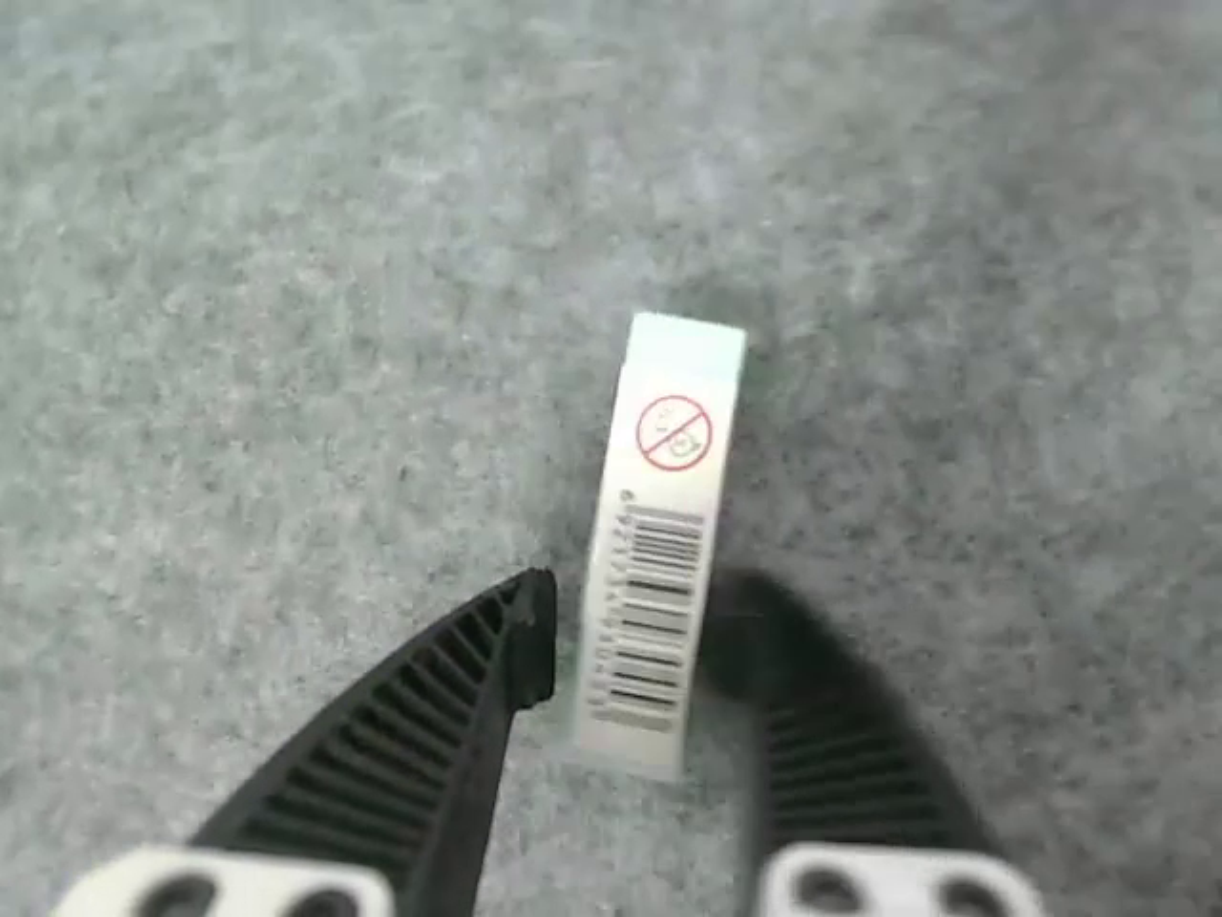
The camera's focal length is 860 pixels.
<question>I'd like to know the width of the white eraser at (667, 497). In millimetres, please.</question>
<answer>16 millimetres</answer>
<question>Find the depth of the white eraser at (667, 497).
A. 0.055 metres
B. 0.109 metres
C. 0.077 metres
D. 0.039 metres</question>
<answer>B</answer>
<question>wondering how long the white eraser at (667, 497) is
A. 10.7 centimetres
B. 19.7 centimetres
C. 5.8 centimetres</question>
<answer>C</answer>
